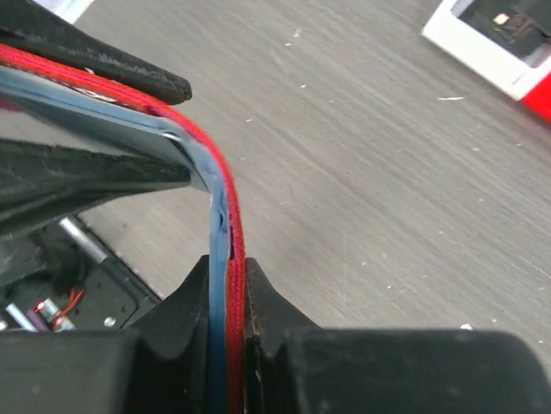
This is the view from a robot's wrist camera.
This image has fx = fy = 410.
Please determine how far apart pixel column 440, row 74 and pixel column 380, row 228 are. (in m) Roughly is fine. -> ~0.18 metres
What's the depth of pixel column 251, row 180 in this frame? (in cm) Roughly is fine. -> ~46 centimetres
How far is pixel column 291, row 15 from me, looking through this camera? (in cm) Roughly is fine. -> ~49 centimetres
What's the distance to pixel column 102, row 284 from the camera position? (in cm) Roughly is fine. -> ~44 centimetres
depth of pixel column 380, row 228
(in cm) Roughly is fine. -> ~44 centimetres
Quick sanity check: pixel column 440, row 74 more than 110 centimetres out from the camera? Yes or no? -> no
